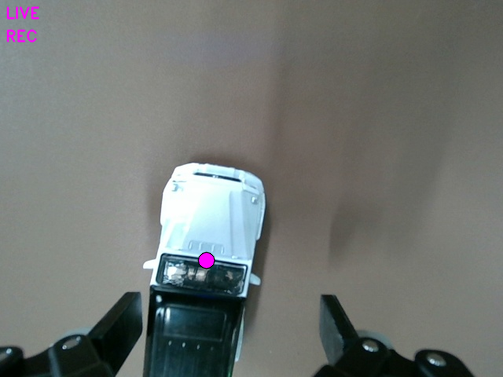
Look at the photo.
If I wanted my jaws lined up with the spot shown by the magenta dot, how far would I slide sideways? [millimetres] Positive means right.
-12

